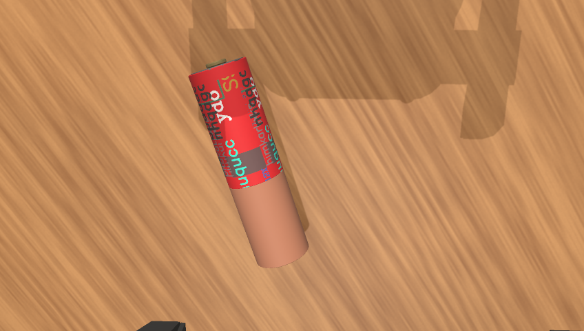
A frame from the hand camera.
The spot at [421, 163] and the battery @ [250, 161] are 5.7 centimetres apart.
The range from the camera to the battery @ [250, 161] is 14.2 centimetres.
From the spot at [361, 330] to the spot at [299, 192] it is 5.9 centimetres.
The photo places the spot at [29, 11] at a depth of 15.2 centimetres.
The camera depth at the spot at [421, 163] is 15.7 centimetres.
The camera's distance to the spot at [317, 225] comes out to 16.6 centimetres.
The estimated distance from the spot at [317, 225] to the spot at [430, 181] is 4.1 centimetres.
